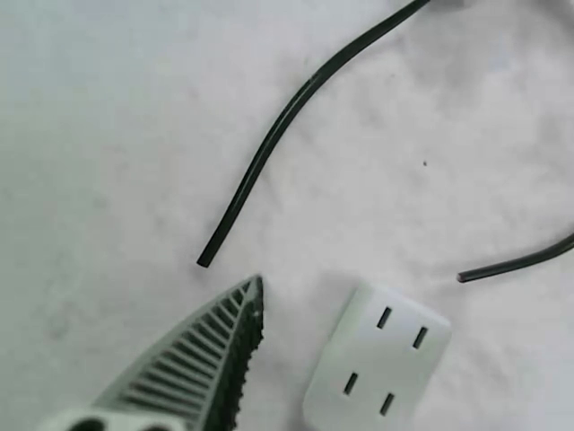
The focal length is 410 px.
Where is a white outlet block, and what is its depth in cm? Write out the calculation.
Position in the image: (377, 359)
Endpoints: (325, 346), (421, 394)
Size in the image = √((421 − 325)² + (394 − 346)²) = 107 px
Physical size ≈ 3.5 cm
Depth = focal length × physical size / size in the image = 410 × 3.5 / 107 = 13.4 cm
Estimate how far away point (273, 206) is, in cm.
13.5
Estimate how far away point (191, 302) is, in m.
0.137
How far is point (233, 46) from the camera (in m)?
0.135
